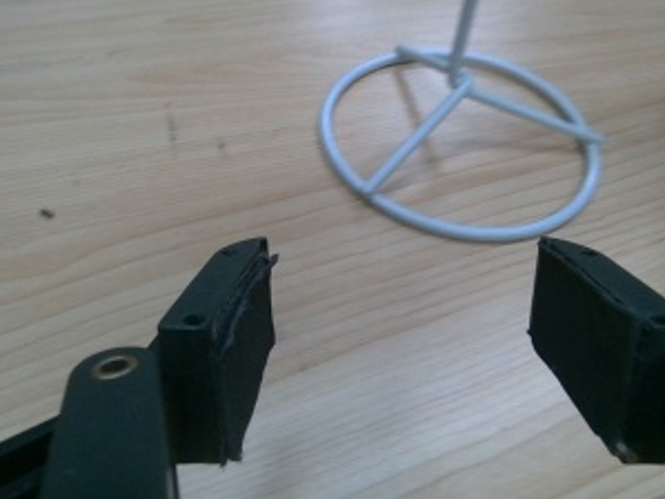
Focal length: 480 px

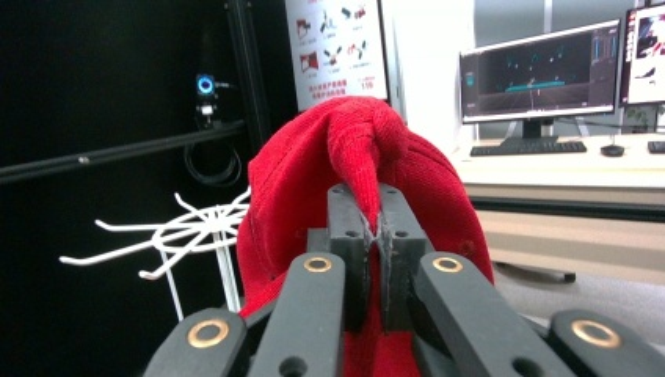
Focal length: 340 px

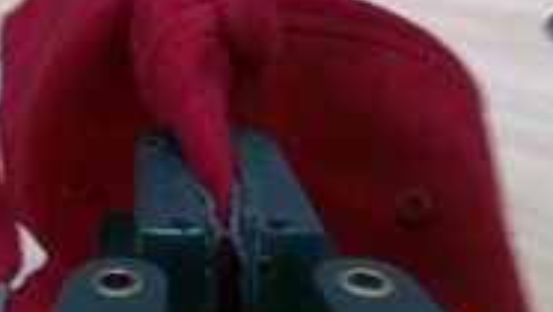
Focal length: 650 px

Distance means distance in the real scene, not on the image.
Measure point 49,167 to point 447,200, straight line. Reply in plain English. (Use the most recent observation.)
The straight-line distance between point 49,167 and point 447,200 is 8.0cm.

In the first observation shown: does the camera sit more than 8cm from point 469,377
yes

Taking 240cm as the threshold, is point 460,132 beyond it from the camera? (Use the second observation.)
no

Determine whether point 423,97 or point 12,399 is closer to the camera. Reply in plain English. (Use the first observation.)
Comparing how far point 423,97 and point 12,399 are from the camera, the nearer is point 12,399.

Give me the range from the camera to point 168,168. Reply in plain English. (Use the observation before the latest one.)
The camera is separated from point 168,168 by 126.5cm.

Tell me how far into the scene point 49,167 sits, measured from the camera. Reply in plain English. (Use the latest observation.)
Point 49,167 lies at roughly 13.1cm from the camera.

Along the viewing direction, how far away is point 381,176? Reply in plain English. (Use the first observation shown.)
The range from the camera to point 381,176 is 20.3cm.

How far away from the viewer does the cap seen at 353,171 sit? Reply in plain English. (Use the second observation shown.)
The estimated depth of the cap seen at 353,171 from the camera is 11.1cm.

